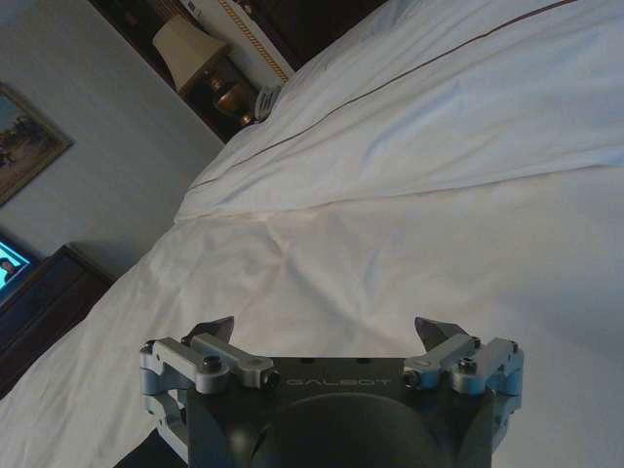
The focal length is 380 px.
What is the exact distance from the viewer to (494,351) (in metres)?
0.134

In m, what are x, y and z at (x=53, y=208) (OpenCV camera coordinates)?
(-1.978, -0.232, 2.947)

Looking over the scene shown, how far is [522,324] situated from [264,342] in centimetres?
25.7

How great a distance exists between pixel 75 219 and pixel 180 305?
9.346 ft

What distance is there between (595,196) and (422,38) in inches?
12.47

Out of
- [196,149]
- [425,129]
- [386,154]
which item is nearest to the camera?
[425,129]

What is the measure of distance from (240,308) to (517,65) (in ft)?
1.365

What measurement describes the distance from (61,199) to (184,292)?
2.846m

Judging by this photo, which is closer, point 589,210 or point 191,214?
point 589,210

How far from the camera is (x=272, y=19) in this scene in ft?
6.136

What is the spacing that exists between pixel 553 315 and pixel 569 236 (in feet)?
0.199

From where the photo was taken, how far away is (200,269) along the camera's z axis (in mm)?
755

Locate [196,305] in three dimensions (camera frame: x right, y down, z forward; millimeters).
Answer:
(-186, 114, 641)

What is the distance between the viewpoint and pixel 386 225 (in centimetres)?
41.6

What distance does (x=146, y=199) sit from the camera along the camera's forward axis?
3.277 meters

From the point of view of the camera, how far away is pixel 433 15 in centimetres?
48.5

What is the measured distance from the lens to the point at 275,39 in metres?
1.940

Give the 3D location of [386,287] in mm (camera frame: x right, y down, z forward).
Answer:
(72, 45, 345)

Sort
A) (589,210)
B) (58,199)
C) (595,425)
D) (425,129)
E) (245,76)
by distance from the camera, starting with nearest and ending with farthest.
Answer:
(595,425) < (589,210) < (425,129) < (245,76) < (58,199)

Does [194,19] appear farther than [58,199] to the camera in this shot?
No

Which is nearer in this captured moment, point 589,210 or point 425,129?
point 589,210

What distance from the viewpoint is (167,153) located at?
3345 millimetres

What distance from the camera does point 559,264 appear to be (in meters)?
0.244
